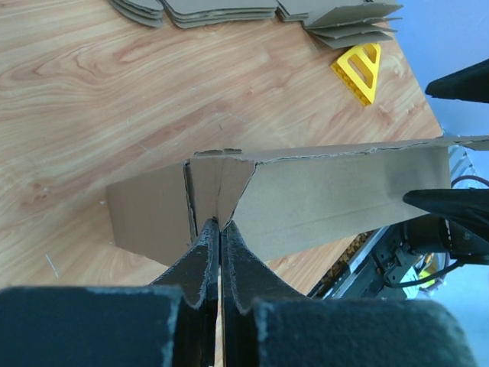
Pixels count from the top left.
<question>quick check: the cardboard @ <304, 196> left or right of the tool tip</question>
<answer>right</answer>
<question>find the forward offset of the cardboard @ <304, 196> from the fingertips along the gripper's pointing direction</question>
<answer>4.0 centimetres</answer>
